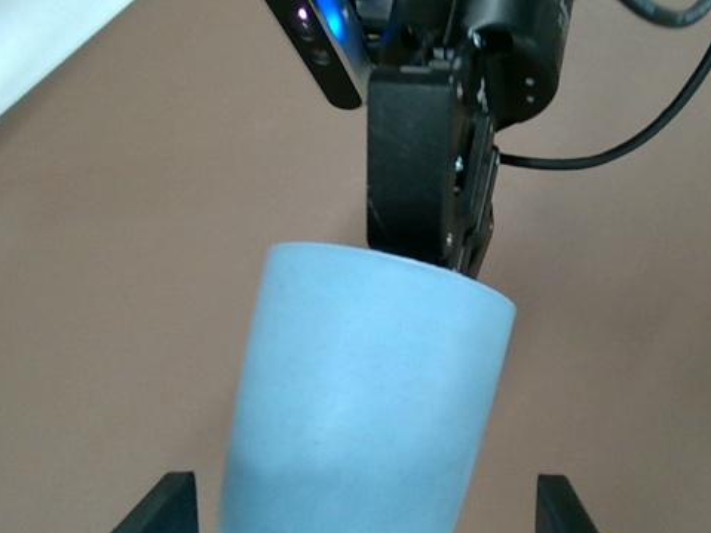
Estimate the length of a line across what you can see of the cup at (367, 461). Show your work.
Real span ≈ 7.0 cm
Edges: (231, 430), (467, 485)
Span in the image = √((467 − 231)² + (485 − 430)²) = 242 px
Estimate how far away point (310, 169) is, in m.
0.607
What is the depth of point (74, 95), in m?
0.600
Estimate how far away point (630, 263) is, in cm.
61.8
